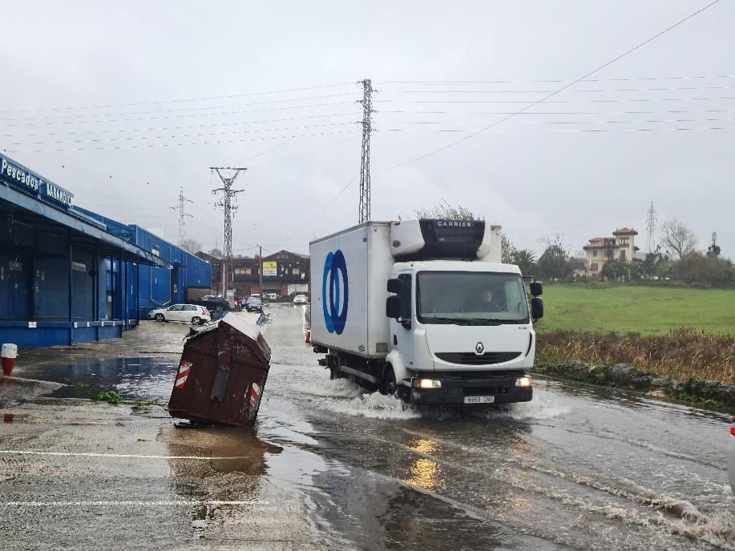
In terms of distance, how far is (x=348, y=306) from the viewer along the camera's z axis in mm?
13813

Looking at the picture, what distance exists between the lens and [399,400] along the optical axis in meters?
12.1

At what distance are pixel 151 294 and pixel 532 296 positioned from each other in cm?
4730

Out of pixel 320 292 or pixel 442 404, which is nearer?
pixel 442 404

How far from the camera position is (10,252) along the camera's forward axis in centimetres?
2597

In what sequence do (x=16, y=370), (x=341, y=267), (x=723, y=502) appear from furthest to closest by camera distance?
(x=16, y=370), (x=341, y=267), (x=723, y=502)

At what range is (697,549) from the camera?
17.2ft

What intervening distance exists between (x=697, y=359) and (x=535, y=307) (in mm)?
7579

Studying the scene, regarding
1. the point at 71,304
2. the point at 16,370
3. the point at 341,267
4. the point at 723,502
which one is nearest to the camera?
the point at 723,502

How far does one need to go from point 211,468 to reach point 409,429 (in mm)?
3688

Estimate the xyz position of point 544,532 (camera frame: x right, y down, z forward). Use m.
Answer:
(1.46, 2.12, 5.74)

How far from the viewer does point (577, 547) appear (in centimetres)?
538

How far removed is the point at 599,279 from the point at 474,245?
45495mm

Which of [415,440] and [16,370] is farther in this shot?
[16,370]

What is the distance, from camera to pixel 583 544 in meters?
5.45

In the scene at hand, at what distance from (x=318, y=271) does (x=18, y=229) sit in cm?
1484

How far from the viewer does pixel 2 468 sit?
7.57 m

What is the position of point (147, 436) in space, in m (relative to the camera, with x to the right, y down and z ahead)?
(-3.01, 2.21, 9.90)

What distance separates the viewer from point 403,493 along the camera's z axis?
703 cm

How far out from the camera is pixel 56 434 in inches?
382

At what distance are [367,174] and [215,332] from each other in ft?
102

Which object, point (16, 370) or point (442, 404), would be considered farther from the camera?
point (16, 370)

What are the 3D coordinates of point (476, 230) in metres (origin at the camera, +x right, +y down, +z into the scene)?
(1.94, -0.80, 12.53)
